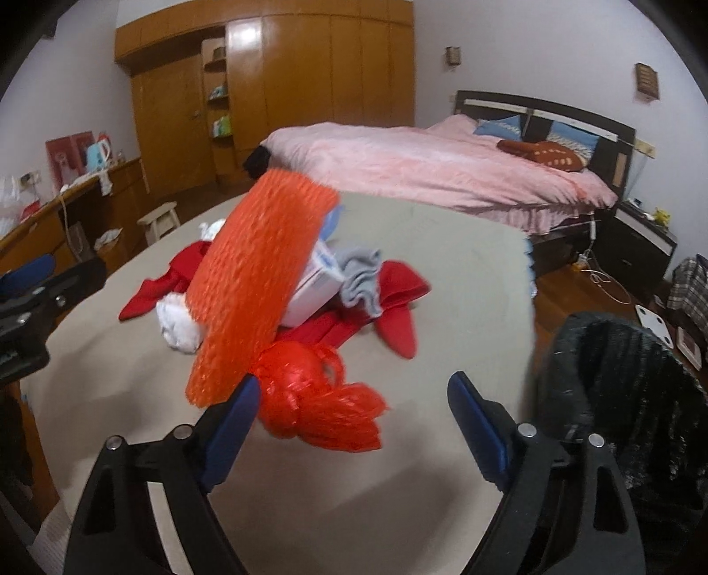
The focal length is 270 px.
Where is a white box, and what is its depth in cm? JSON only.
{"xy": [323, 278], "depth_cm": 18.1}
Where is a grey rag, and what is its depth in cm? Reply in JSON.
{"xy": [359, 264], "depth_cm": 19.7}
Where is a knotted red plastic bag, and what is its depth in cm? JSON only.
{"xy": [308, 402], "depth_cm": 13.2}
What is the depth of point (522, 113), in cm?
157.0
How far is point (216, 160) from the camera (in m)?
2.63
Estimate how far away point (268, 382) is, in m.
0.14
